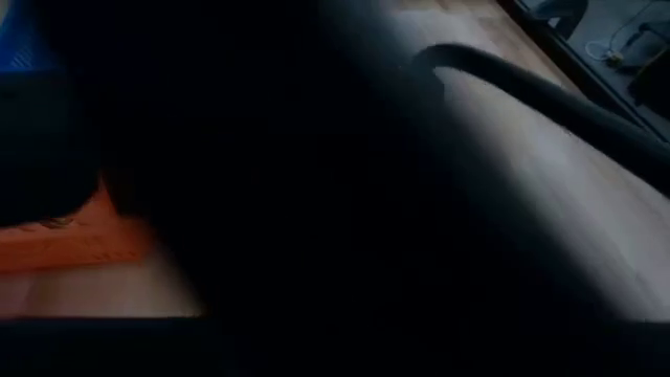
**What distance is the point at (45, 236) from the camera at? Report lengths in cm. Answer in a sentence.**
The distance between the lens and the point at (45, 236) is 18.4 centimeters.

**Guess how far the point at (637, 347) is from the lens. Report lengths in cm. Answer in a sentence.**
Looking through the camera, the point at (637, 347) is about 3.9 centimeters away.

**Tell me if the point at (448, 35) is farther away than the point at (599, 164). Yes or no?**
yes

